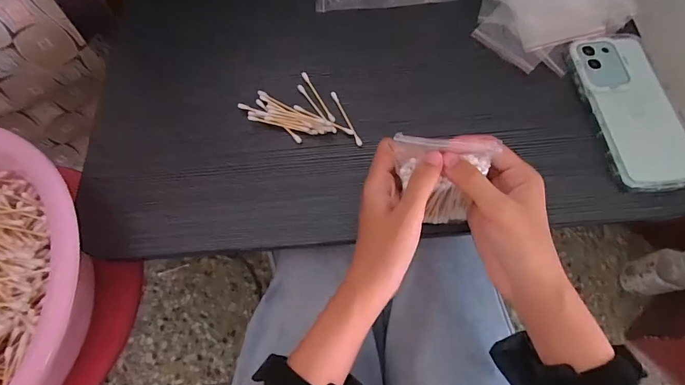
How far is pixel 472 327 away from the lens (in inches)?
13.98

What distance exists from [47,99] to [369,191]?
58.6cm

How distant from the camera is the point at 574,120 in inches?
15.30

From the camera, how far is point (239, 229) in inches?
15.10

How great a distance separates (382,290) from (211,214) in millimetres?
190

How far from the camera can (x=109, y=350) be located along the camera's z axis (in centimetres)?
40.9

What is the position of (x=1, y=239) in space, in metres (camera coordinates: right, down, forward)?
(-0.300, 0.041, 0.353)

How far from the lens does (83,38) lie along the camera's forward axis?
0.553 metres

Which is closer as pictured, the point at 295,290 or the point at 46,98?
the point at 295,290

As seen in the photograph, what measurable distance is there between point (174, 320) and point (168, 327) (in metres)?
0.018

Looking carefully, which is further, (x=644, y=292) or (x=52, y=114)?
(x=644, y=292)

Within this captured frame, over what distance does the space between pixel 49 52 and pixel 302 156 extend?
16.29 inches

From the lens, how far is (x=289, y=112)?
405 millimetres

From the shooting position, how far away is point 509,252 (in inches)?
10.86

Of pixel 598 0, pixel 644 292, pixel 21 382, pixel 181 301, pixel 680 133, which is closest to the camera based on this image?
pixel 21 382

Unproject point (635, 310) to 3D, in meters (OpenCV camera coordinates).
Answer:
(0.565, 0.228, 0.760)

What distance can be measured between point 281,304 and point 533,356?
0.736 feet

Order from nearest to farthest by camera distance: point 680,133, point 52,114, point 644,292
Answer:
1. point 680,133
2. point 52,114
3. point 644,292

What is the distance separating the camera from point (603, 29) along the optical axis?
0.392 meters

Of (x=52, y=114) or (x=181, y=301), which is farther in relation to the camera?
(x=181, y=301)

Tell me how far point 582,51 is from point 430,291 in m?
0.290

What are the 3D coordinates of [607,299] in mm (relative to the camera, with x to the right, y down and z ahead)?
(529, 212, 787)

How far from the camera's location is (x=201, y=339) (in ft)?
2.691
